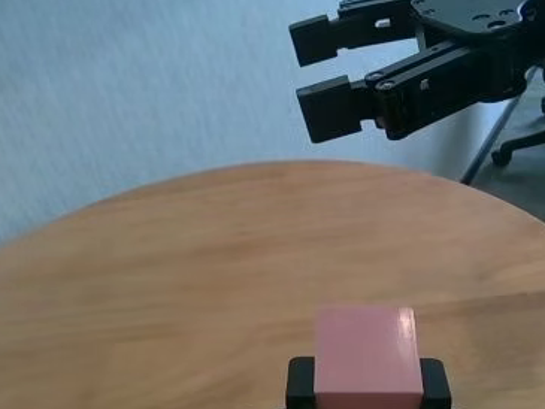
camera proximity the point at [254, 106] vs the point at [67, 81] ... The point at [67, 81].
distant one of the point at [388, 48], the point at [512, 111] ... The point at [512, 111].
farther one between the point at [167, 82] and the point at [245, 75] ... The point at [245, 75].
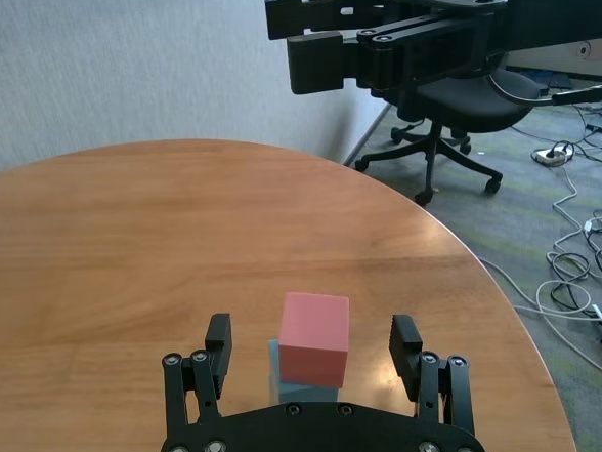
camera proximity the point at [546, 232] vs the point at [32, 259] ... The point at [32, 259].
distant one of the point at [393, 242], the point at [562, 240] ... The point at [562, 240].
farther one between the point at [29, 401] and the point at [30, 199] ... The point at [30, 199].
